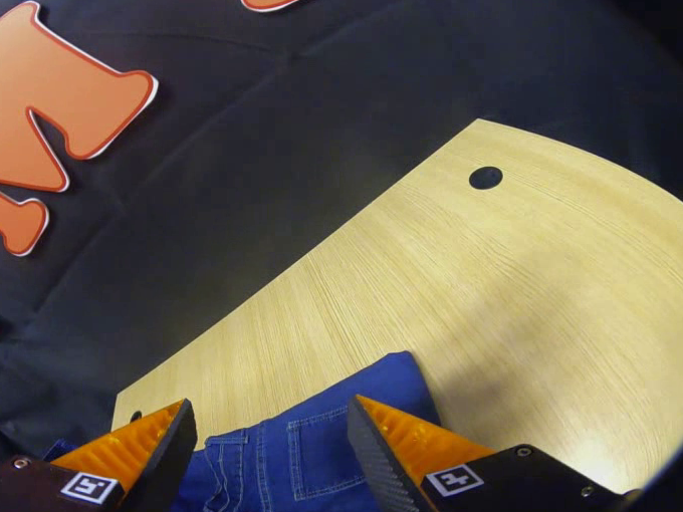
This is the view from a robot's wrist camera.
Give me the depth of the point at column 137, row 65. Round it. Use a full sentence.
Looking through the camera, the point at column 137, row 65 is about 10in away.
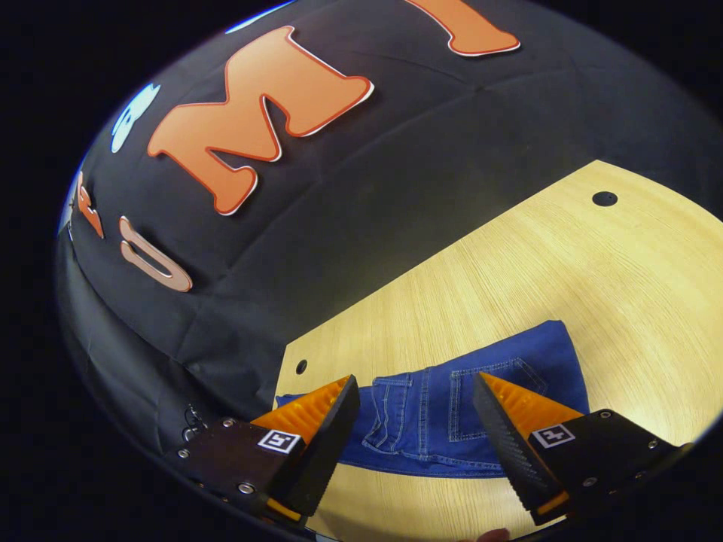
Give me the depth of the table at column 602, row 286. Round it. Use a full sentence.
Looking through the camera, the table at column 602, row 286 is about 8in away.
